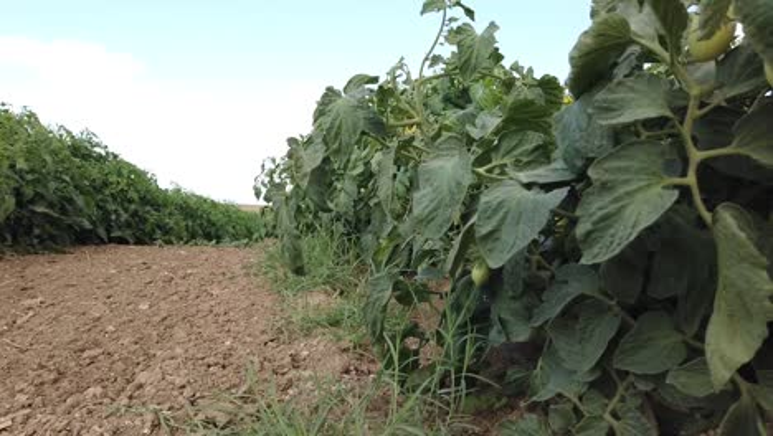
(1) Along the viewing direction, how far away is the green leaf near column 623, row 199?
Solution: 31.9in.
(2) Estimate the camera's range to the plant stem near column 694, row 159.
Solution: 32.0in.
(3) What distance separates the unripe green tomato near column 711, row 43 from the camera?
Solution: 32.8in.
(4) In three-dimensional space, how far apart are the plant stem near column 694, row 159 and the unripe green tomato near column 711, row 43?
Solution: 3.7in.
(5) Between the point at column 772, row 139 and the point at column 588, row 367, which is at greater depth?
Solution: The point at column 588, row 367.
(6) How far away from the viewer does the point at column 539, row 134 sit?
Solution: 40.7in.
(7) Checking: how far is the green leaf near column 623, row 199 from the point at column 588, row 367?
Solution: 7.3in.
